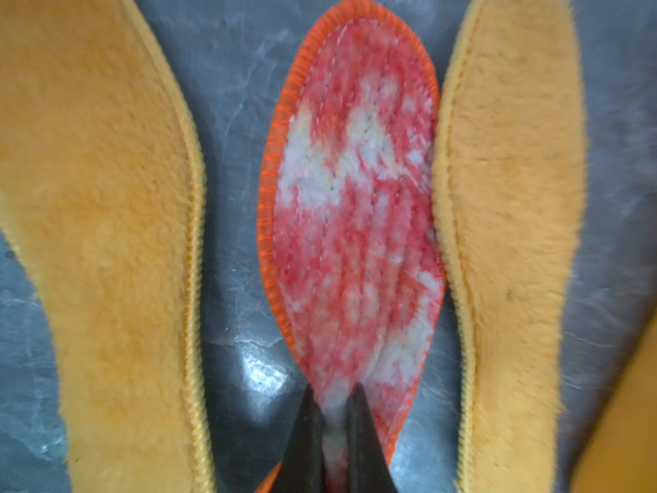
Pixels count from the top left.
At what distance from the camera does the point at column 634, row 397 appear in millimetres? A rough figure will do. Leave out the unit.
=> 115
Can you tell if the point at column 504, row 366 is more than 90 millimeters away from the camera? (yes/no)
=> Yes
Checking: how far is the point at column 593, row 19 from my camera right now in millimetres? A rough figure will do. Leave out the unit.
=> 110
Depth to the point at column 528, row 125, please. I need it in millimetres. A rough figure will do. Leave out the unit.
=> 101
How much distance separates the camera from the point at column 469, row 402 in millimetres? A rough figure will do. Leave out the unit.
=> 118
Give the depth of the point at column 417, row 439 relative to the camera. I need it in millimetres. A rough figure will do. Leave out the unit.
=> 129
What's the range from the camera to the point at column 311, row 447 in millimetres? A rough figure will do. Leave out the unit.
=> 66
